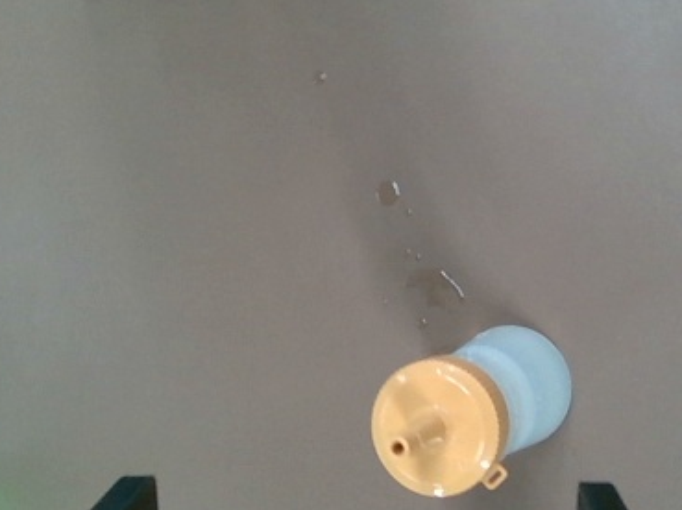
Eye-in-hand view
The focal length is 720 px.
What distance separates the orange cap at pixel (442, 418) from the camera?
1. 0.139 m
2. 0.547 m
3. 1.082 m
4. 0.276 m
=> 4
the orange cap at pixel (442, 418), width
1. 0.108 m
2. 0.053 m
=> 2
